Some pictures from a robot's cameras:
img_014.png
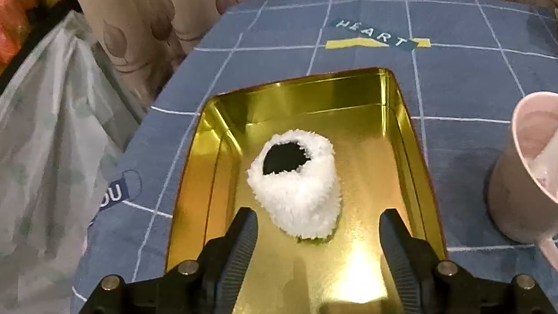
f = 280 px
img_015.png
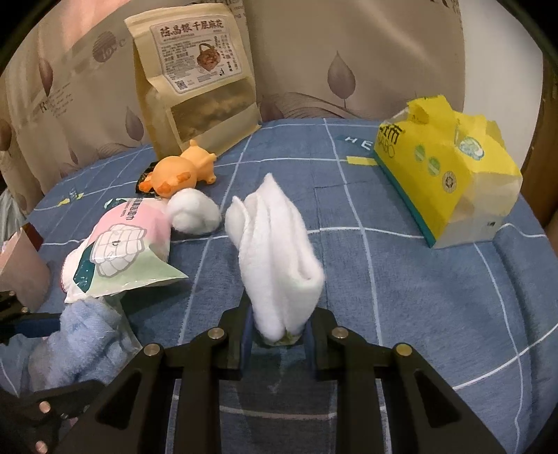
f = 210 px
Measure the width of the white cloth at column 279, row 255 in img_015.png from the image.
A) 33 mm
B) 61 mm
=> A)
